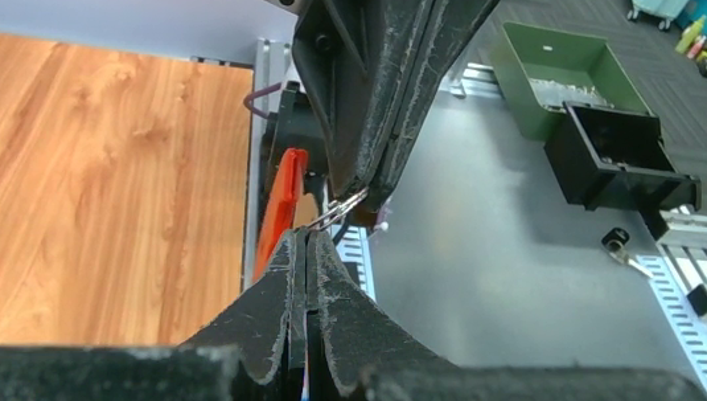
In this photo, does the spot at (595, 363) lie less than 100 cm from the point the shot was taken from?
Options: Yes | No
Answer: Yes
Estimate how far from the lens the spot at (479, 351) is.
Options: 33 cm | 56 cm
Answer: 56 cm
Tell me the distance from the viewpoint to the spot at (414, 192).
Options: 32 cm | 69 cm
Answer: 69 cm
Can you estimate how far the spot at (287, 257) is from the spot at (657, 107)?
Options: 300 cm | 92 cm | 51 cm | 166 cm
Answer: 300 cm
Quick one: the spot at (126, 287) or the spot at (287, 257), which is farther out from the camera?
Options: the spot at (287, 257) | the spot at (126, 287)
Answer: the spot at (126, 287)
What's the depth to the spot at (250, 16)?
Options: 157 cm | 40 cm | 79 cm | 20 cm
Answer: 79 cm
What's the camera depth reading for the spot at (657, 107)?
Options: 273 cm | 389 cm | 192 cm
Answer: 273 cm
